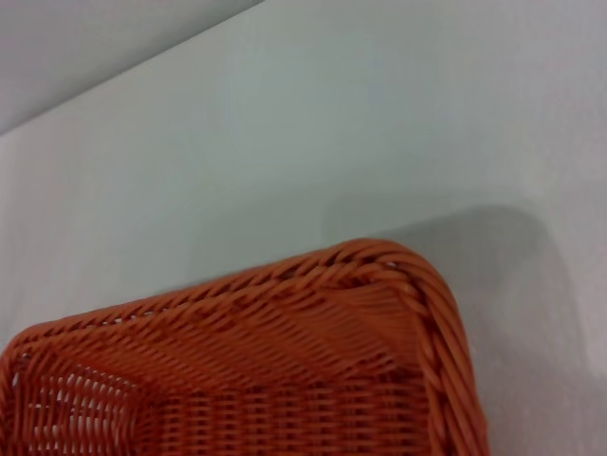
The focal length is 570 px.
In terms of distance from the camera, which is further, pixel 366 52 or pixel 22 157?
pixel 22 157

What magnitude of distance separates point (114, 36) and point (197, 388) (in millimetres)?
285

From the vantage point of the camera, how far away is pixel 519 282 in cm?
27.9

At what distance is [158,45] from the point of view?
0.481 meters

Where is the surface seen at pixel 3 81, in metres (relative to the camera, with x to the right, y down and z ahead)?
(-0.262, -0.126, 0.495)

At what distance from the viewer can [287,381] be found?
1.020 feet

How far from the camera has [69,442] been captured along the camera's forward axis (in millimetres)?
335

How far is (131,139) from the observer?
1.575 feet

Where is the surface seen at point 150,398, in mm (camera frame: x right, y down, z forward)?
(-100, 106, 364)

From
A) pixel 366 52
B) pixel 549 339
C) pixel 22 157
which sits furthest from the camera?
pixel 22 157

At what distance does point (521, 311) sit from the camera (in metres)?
0.275

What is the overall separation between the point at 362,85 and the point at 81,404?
25.8 centimetres

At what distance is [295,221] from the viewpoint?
36.5 centimetres

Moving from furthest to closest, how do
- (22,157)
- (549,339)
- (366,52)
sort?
(22,157)
(366,52)
(549,339)

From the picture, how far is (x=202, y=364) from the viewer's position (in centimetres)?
31.1

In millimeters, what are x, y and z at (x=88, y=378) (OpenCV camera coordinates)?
(-132, 89, 346)

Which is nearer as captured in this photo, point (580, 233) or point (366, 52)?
point (580, 233)

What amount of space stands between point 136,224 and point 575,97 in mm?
318

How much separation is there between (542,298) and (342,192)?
13.1 cm

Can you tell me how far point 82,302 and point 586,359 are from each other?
0.369 meters

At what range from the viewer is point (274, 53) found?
417 mm

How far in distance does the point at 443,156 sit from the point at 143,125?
267 mm

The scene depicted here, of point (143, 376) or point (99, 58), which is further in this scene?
point (99, 58)
